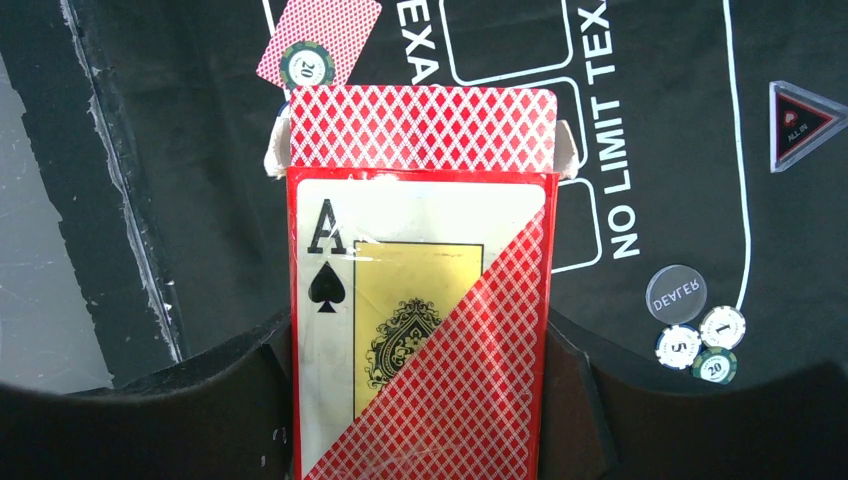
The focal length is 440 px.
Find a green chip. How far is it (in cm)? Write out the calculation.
Pixel: (307, 65)
Edges: (280, 67), (332, 60)
Apparent span = √((332 − 280)² + (67 − 60)²) = 52 px
True span ≈ 3.8 cm
Distance from the camera = focal length × true span ÷ apparent span = 440 × 3.8 ÷ 52 = 32.2 cm
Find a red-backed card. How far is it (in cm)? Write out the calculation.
Pixel: (325, 27)
Edges: (280, 21), (357, 58)
Apparent span = √((357 − 280)² + (58 − 21)²) = 85 px
True span ≈ 6.2 cm
Distance from the camera = focal length × true span ÷ apparent span = 440 × 6.2 ÷ 85 = 32.1 cm
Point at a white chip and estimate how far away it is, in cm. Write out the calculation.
Pixel: (722, 325)
Edges: (719, 346), (726, 306)
Apparent span = √((726 − 719)² + (346 − 306)²) = 41 px
True span ≈ 3.4 cm
Distance from the camera = focal length × true span ÷ apparent span = 440 × 3.4 ÷ 41 = 36.5 cm
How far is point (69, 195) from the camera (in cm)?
32.4
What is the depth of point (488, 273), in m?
0.104
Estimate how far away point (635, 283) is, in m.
0.357
